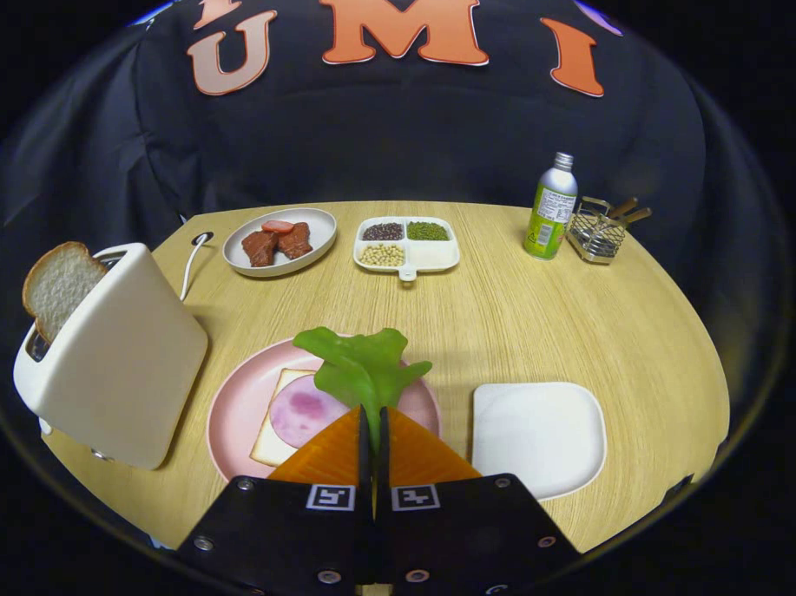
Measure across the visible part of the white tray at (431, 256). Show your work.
Physical span ≈ 15.8 cm
Opposite edges: (353, 247), (458, 250)
Apparent span = √((458 − 353)² + (250 − 247)²) = 105 px
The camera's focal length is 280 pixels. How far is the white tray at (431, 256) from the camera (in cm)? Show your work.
Distance from the camera = focal length × physical span / apparent span = 280 × 15.8 / 105 = 42.1 cm
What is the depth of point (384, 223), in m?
0.49
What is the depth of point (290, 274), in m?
0.41
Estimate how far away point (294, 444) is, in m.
0.18
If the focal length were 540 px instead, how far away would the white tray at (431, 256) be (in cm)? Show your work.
Distance from the camera = focal length × physical span / apparent span = 540 × 15.8 / 105 = 81.3 cm
